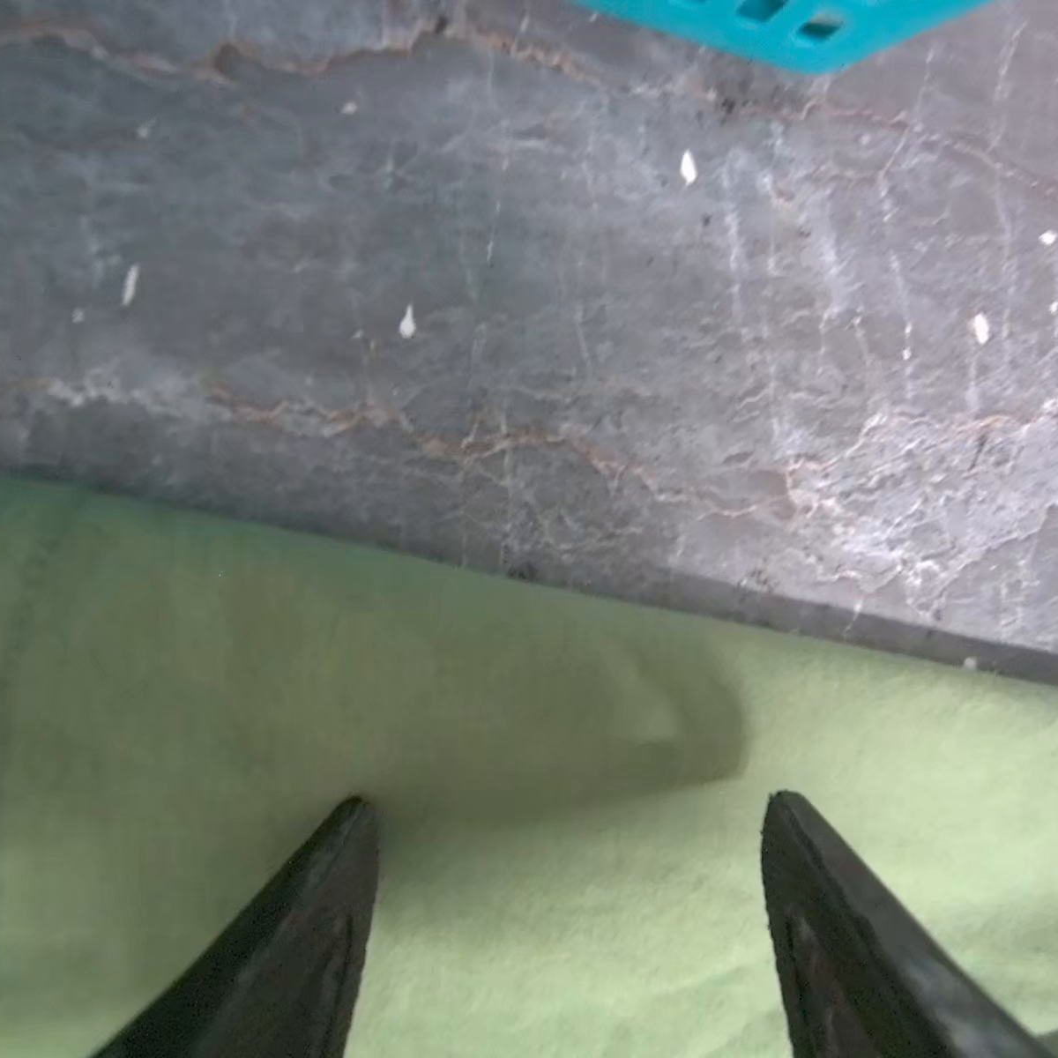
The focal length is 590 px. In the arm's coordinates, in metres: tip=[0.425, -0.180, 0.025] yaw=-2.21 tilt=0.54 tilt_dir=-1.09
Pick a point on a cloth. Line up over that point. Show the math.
Cloth: at (74, 696)
Going straight down, the gripper lands at: (552, 823)
Error right in the image ≈ -0.071 m
Error up in the image ≈ 0.025 m
Image right, in the arm's axes = (cos(yaw), sin(yaw)) = (cos(-2.21), sin(-2.21)) = (-0.597, -0.803)
Image up, in the arm's axes = (-sin(yaw), cos(yaw)) = (0.803, -0.597)
Move = error right × image right + error up × image up = -0.071 × (-0.597, -0.803) + 0.025 × (0.803, -0.597) = (0.062, 0.042) m
New position = tip + move = (0.425, -0.180) + (0.062, 0.042) = (0.487, -0.138) m
Length of the move = √(0.062² + 0.042²) = 0.075 m
Lined up already (within 0.02 m)? 0.075 ≥ 0.02, so no
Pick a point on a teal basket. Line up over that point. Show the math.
Teal basket: at (797, 34)
Going straight down, the gripper lands at: (552, 823)
Error right in the image ≈ 0.041 m
Error up in the image ≈ 0.128 m
Image right, in the arm's axes = (cos(yaw), sin(yaw)) = (cos(-2.21), sin(-2.21)) = (-0.597, -0.803)
Image up, in the arm's axes = (-sin(yaw), cos(yaw)) = (0.803, -0.597)
Move = error right × image right + error up × image up = 0.041 × (-0.597, -0.803) + 0.128 × (0.803, -0.597) = (0.078, -0.109) m
New position = tip + move = (0.425, -0.180) + (0.078, -0.109) = (0.503, -0.289) m
Length of the move = √(0.078² + (-0.109)²) = 0.134 m
Lined up already (within 0.02 m)? 0.134 ≥ 0.02, so no
